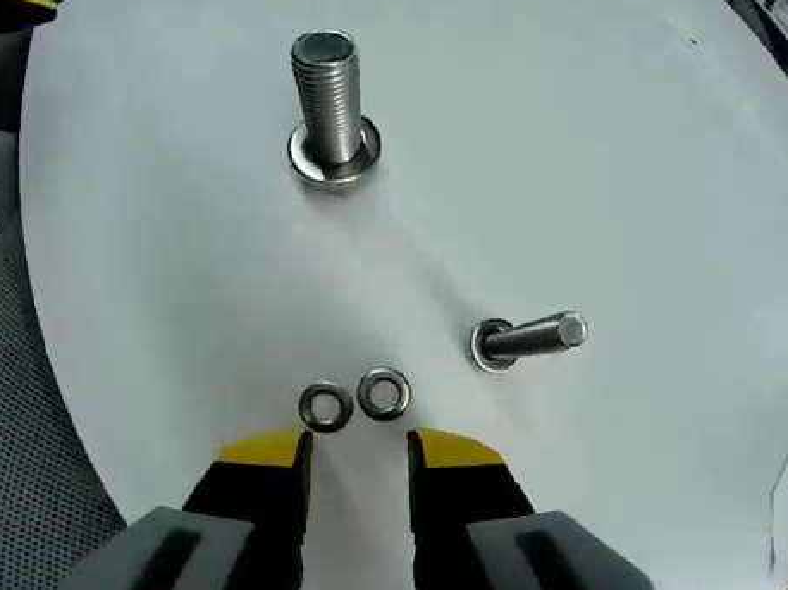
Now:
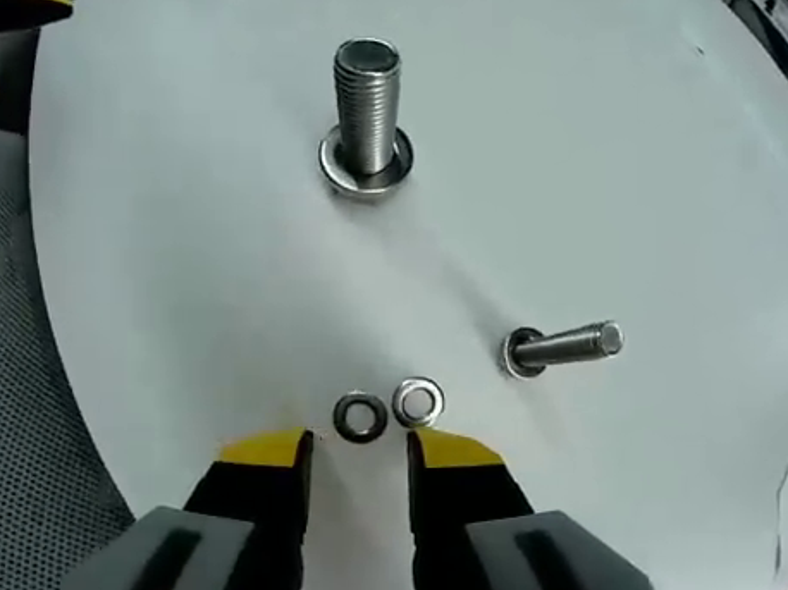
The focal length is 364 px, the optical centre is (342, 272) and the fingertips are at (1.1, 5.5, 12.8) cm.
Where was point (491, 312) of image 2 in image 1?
[461, 303]
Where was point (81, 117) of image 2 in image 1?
[69, 116]
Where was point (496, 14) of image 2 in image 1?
[481, 5]
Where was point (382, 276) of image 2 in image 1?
[351, 266]
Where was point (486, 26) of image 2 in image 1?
[470, 17]
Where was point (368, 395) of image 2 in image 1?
[334, 386]
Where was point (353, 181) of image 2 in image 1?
[321, 172]
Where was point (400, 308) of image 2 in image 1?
[367, 299]
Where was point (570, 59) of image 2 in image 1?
[556, 49]
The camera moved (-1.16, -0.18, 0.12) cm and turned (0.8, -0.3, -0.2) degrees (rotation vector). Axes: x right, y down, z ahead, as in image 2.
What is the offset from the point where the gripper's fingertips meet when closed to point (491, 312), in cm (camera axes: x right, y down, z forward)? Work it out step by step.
Same point in image 1: (461, 303)
Lens distortion: too large to triangulate
Depth by eye ≈ 13.5 cm
Right of the camera ≈ 5.9 cm
Down from the camera ≈ 1.6 cm
From the fingertips = (right, down, depth) − fingertips = (5.9, 1.6, 13.5) − (1.1, 5.5, 12.8) = (4.8, -3.9, 0.7) cm
Would the fingertips close on that exact spot? no
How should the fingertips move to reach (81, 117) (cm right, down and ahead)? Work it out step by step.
Same point in image 1: (69, 116)
Lens distortion: too large to triangulate
Depth by eye ≈ 18.2 cm
Right of the camera ≈ -17.6 cm
Down from the camera ≈ -10.5 cm
From the fingertips = (right, down, depth) − fingertips = (-17.6, -10.5, 18.2) − (1.1, 5.5, 12.8) = (-18.7, -16.0, 5.4) cm
Would the fingertips close on that exact spot? no
